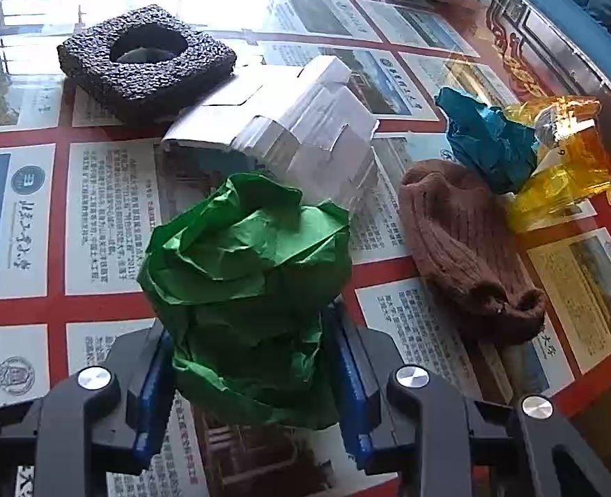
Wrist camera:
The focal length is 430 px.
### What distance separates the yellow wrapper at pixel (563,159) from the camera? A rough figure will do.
about 7 in

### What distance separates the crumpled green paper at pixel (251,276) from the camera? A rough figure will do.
about 4 in

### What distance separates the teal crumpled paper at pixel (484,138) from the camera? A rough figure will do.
about 8 in

